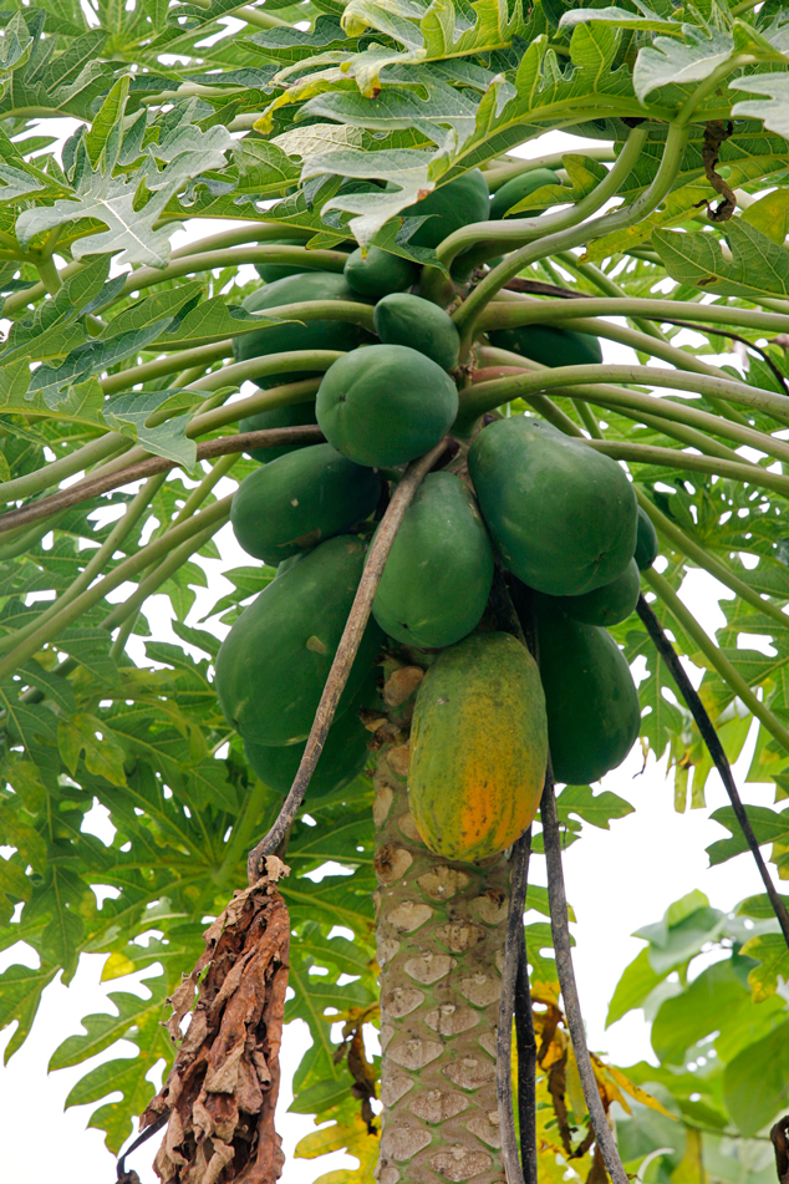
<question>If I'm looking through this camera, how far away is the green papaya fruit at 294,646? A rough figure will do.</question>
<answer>5 feet</answer>
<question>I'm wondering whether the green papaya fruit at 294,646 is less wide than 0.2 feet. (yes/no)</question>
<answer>No</answer>
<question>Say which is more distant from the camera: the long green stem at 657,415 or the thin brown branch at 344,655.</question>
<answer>The long green stem</answer>
